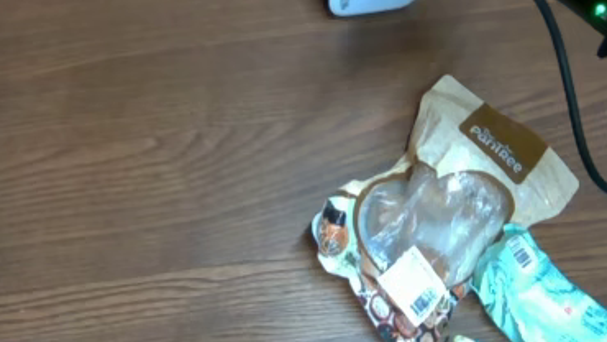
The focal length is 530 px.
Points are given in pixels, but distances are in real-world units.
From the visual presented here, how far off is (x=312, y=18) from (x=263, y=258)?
240 mm

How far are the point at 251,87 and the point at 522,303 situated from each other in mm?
294

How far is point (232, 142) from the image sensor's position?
47.5cm

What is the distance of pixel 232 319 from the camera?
16.59 inches

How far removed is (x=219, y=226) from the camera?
1.469 ft

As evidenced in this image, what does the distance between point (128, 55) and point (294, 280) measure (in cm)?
26.1

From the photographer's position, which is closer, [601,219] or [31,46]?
[601,219]

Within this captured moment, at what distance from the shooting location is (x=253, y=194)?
459mm

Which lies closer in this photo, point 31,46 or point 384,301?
point 384,301

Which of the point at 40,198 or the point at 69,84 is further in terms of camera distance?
the point at 69,84

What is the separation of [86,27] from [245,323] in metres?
0.32

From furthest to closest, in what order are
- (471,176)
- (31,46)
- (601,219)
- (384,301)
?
(31,46), (601,219), (471,176), (384,301)

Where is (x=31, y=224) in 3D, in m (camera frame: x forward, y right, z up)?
(0.441, -0.227, -0.045)

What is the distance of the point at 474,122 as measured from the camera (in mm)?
460

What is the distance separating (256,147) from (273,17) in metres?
0.14

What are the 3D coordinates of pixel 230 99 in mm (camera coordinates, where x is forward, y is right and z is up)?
(490, -67, 65)

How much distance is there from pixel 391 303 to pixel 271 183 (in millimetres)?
143

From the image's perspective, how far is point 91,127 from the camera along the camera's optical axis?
18.67 inches

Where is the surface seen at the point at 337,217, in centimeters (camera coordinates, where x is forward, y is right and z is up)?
(41.1, 2.6, -3.6)

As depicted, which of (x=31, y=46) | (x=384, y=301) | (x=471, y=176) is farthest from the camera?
(x=31, y=46)

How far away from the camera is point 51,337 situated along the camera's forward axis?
41.0 cm

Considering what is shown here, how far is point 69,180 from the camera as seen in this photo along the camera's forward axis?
456 millimetres

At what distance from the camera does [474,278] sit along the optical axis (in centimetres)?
42.3
